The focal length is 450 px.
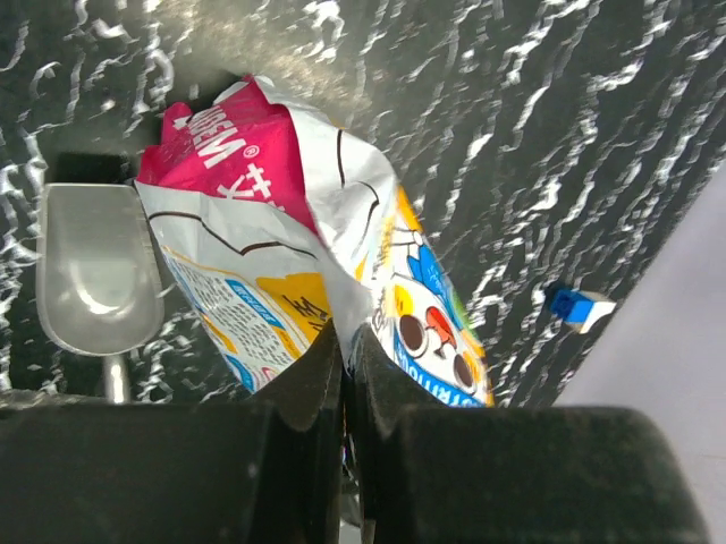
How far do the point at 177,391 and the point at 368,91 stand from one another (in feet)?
1.10

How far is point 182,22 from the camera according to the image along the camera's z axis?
0.30 meters

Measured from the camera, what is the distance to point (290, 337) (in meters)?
0.17

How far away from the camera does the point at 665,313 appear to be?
24.88 inches

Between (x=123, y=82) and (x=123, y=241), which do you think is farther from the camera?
(x=123, y=241)

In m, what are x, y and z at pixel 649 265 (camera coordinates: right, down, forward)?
(0.432, -0.015, 0.644)

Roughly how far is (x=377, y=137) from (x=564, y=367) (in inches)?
19.42

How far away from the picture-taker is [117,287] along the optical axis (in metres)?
0.36

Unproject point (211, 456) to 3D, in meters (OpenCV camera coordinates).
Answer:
(-0.010, 0.013, 0.032)

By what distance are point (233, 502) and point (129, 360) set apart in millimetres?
429

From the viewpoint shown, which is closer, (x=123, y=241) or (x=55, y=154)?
(x=55, y=154)

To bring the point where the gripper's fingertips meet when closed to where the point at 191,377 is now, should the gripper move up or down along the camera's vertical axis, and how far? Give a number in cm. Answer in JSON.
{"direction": "down", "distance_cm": 8.3}

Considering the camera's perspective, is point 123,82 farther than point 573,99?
No

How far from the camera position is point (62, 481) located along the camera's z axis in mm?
30

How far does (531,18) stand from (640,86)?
0.18m

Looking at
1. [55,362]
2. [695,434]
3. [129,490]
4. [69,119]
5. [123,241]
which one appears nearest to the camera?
[129,490]

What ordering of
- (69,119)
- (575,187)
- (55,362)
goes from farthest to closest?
(575,187)
(55,362)
(69,119)

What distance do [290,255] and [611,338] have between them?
26.48 inches

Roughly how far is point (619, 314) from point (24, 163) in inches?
29.24

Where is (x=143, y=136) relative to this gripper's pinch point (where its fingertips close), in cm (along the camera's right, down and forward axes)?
(-15.5, -12.1, 17.7)

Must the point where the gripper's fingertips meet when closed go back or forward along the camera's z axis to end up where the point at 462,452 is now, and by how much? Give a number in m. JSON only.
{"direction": "back", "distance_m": 0.117}

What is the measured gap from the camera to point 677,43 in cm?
47.6

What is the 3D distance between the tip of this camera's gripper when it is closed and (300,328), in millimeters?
29

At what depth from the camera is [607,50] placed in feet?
1.46

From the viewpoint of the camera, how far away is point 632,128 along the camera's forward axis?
0.51 m

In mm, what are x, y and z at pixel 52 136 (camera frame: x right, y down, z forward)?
(-210, -97, 306)

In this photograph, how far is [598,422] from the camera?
0.03 meters
